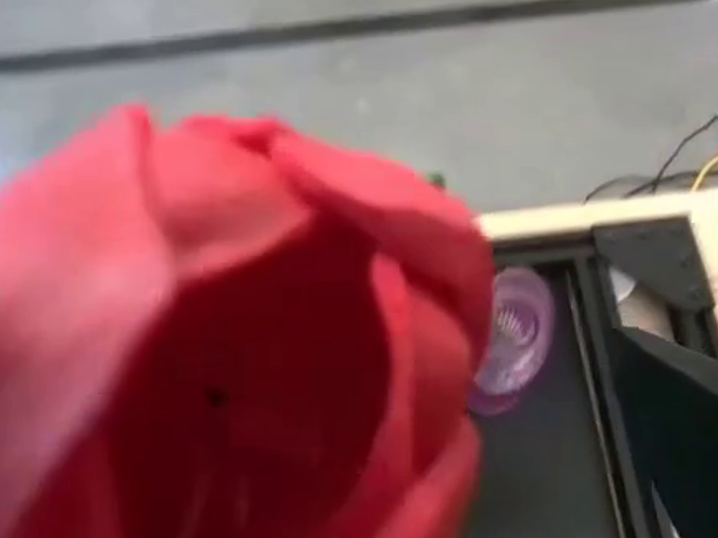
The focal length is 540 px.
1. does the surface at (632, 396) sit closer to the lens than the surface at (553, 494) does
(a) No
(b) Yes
b
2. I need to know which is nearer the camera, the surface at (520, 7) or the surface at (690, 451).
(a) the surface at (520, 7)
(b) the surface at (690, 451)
b
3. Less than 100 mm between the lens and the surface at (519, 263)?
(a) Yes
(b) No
b
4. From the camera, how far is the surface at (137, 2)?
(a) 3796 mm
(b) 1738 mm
b
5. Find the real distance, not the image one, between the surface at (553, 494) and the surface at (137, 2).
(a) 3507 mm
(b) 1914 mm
b
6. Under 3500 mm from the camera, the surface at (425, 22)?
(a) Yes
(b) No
a
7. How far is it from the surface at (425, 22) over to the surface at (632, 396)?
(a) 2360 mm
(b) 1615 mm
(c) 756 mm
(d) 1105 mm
b
